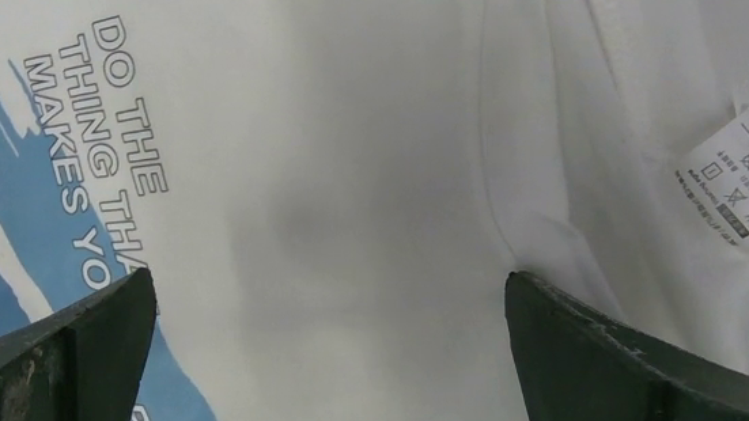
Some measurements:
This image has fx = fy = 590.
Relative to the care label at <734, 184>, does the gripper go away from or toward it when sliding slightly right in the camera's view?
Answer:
toward
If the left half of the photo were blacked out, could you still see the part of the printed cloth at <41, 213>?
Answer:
no
